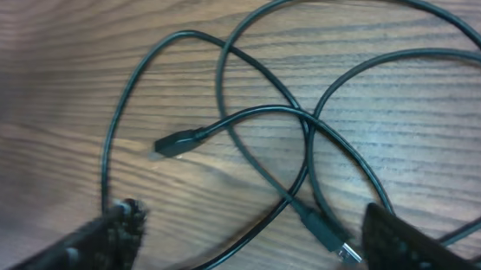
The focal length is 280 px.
Prompt: how far ahead of the gripper tips is the small plug located at <182, 141> along its axis
(Unit: inches)
Response: 3.6 inches

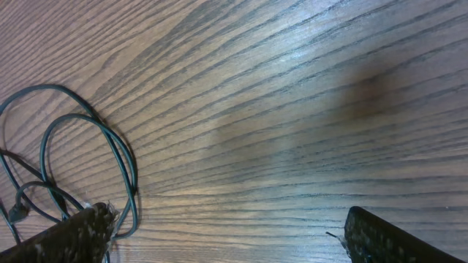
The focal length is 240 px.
Prompt: how far ahead of the gripper tips is the small plug along its axis
(Unit: inches)
Response: 6.2 inches

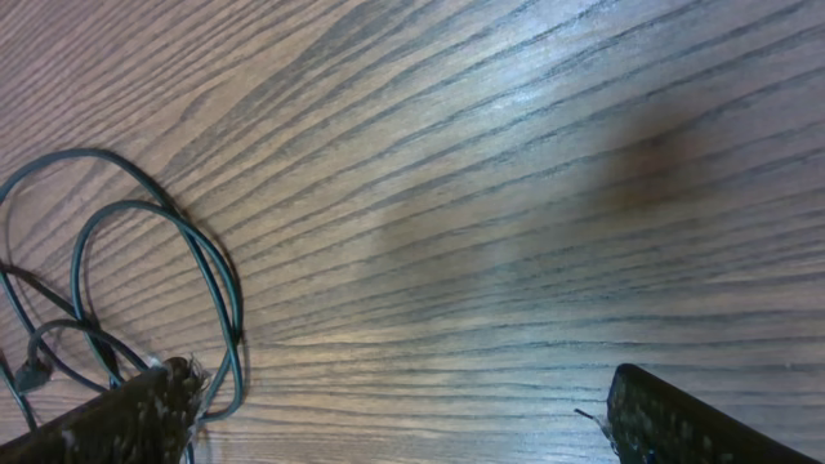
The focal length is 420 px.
Prompt: how far ahead of the gripper tips is the small plug along its axis
(Unit: inches)
Response: 6.3 inches

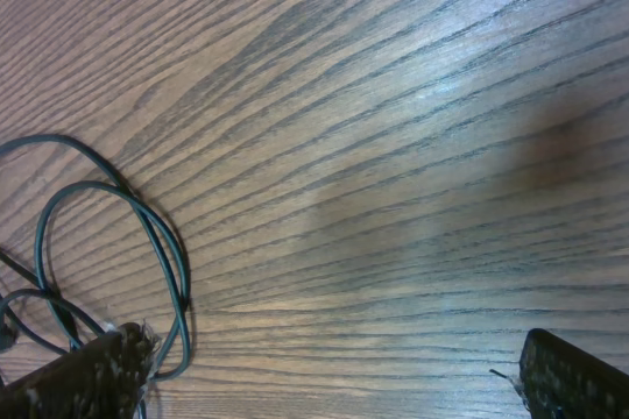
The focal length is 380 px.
Prompt: how far ahead of the gripper tips is the small plug along its axis
(Unit: inches)
Response: 6.2 inches

